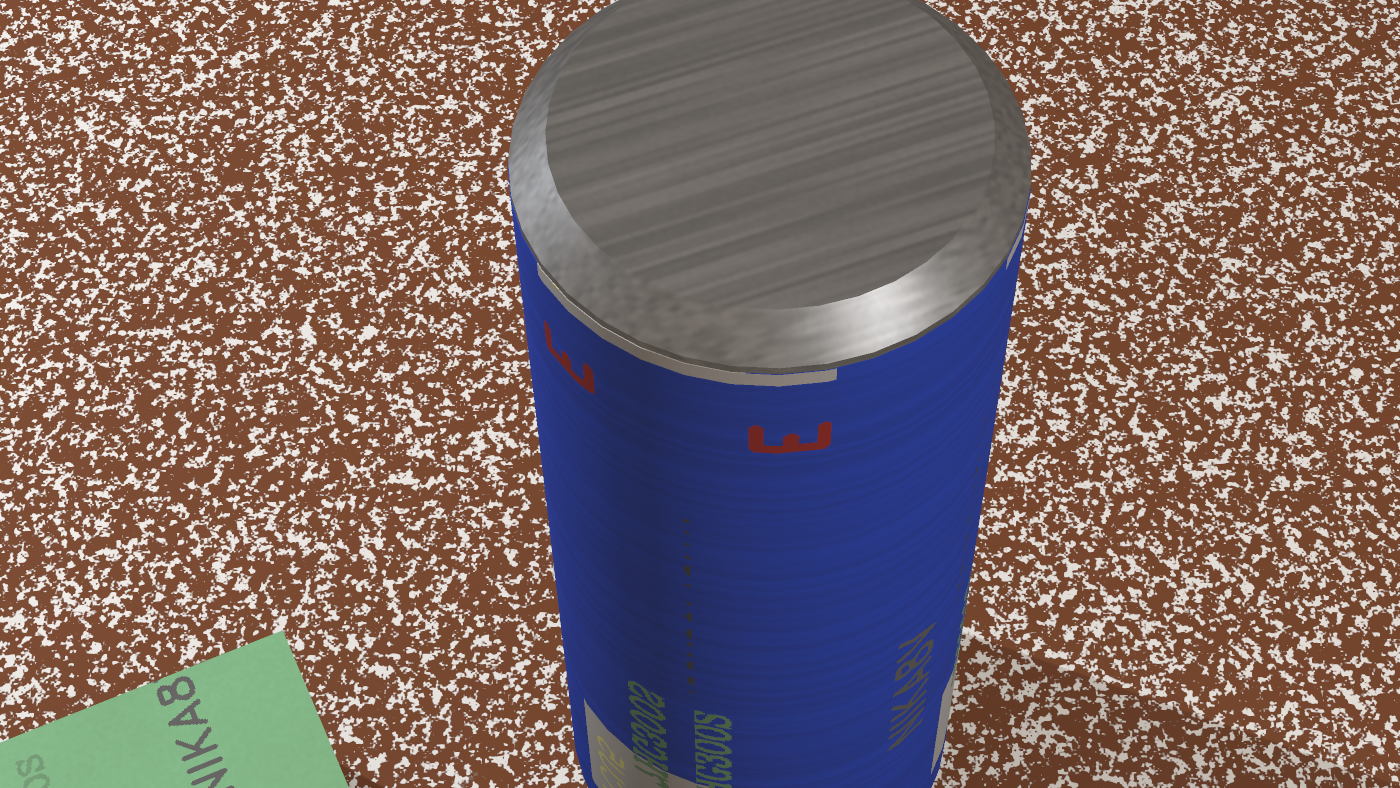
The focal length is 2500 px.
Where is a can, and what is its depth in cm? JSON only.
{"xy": [766, 377], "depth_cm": 24.0}
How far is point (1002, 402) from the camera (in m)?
0.393
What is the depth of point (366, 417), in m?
0.393
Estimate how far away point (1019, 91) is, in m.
0.429
